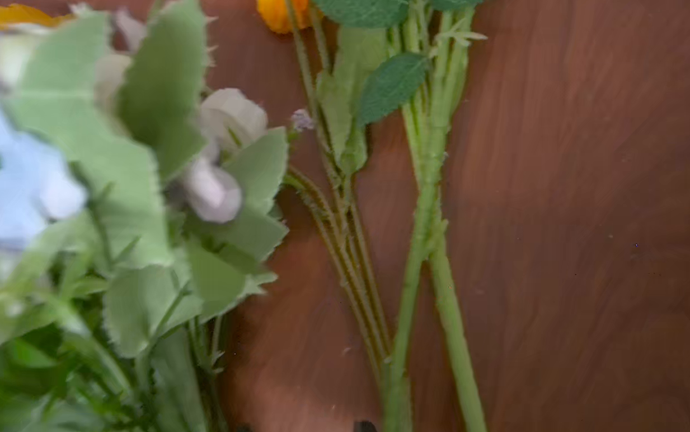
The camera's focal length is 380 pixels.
How far is the point at x=584, y=258 from where the picture was taken?
A) 15 cm
B) 25 cm
=> A)
What distance is the point at x=367, y=350 from the camera at?
A) 15 cm
B) 31 cm
=> A)
What's the distance to the point at x=249, y=181 from the camera position?
A) 12 cm
B) 26 cm
=> A)
Say how far the point at x=312, y=278 is from the point at x=249, y=181.
A) 4 cm
B) 6 cm
C) 8 cm
=> B)
Tell me the distance from the viewpoint to the point at x=588, y=23.
A) 35 cm
B) 8 cm
C) 4 cm
D) 17 cm
=> D)
What's nearer the camera in this picture, the point at x=201, y=225 or the point at x=315, y=71?
A) the point at x=315, y=71
B) the point at x=201, y=225
=> B)
How far off is the point at x=312, y=278 from whoever took this picture?
A) 9 cm
B) 29 cm
C) 16 cm
=> C)
